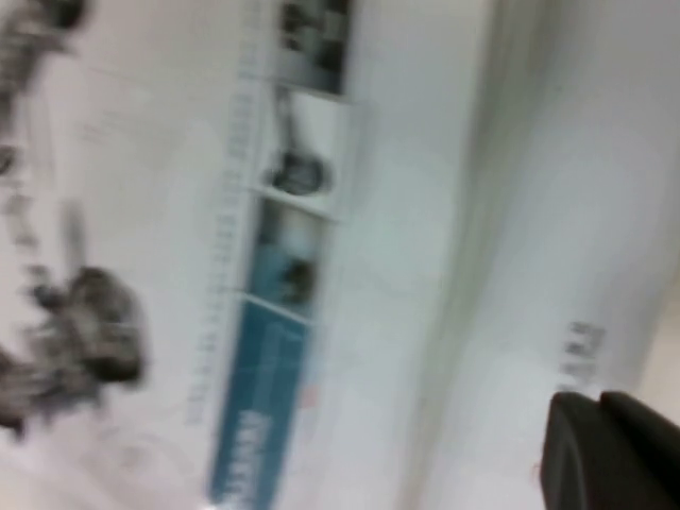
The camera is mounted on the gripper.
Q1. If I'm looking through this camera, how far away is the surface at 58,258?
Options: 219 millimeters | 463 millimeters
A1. 219 millimeters

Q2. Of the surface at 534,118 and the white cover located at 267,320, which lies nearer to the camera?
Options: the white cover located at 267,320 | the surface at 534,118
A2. the surface at 534,118

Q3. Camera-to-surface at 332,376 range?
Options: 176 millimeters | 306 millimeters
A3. 176 millimeters

